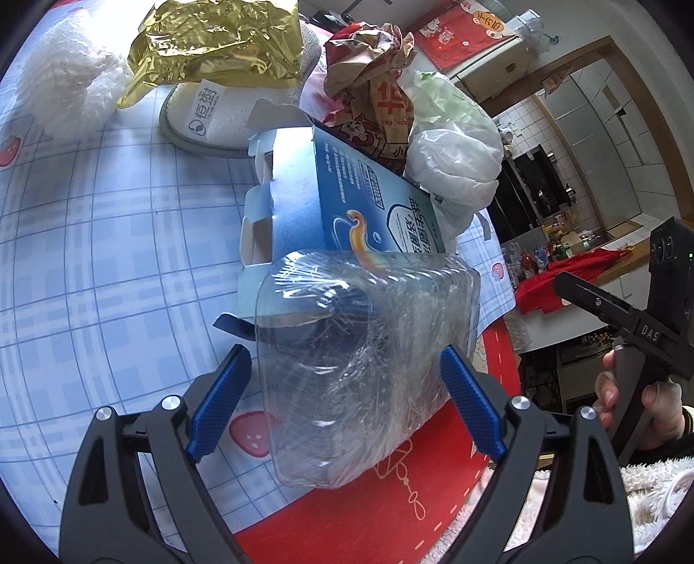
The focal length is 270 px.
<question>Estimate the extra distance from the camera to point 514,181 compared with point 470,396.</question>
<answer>2532 millimeters</answer>
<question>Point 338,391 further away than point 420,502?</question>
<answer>no</answer>
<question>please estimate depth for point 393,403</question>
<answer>117 millimeters</answer>
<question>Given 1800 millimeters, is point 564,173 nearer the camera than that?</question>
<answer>no</answer>
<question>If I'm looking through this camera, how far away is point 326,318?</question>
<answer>92 millimeters</answer>
